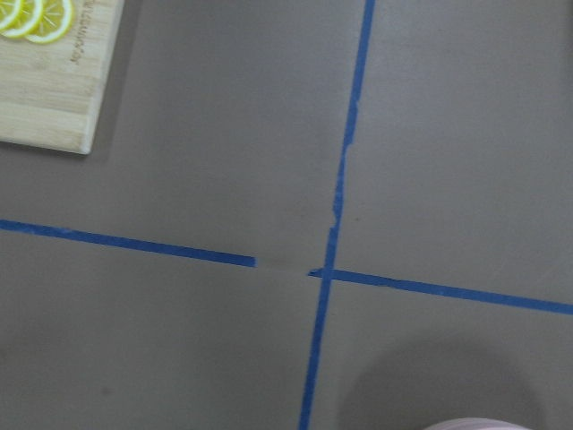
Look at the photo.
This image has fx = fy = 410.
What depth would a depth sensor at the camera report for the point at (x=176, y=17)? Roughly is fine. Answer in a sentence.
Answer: The estimated depth of the point at (x=176, y=17) from the camera is 43 centimetres.
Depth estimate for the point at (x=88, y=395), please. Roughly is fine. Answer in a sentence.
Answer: From the viewpoint of this photo, the point at (x=88, y=395) is 40 centimetres away.
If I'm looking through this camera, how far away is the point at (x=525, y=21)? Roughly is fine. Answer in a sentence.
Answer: Measured from the camera, the point at (x=525, y=21) is 44 centimetres away.
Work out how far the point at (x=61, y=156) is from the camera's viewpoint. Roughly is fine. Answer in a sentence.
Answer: Looking through the camera, the point at (x=61, y=156) is about 42 centimetres away.
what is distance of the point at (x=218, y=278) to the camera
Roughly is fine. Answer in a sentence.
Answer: The distance between the camera and the point at (x=218, y=278) comes out to 41 centimetres.
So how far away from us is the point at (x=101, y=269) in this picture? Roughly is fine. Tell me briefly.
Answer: The point at (x=101, y=269) is at a depth of 41 centimetres.
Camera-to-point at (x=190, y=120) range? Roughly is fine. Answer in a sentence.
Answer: From the lens, the point at (x=190, y=120) is about 42 centimetres away.
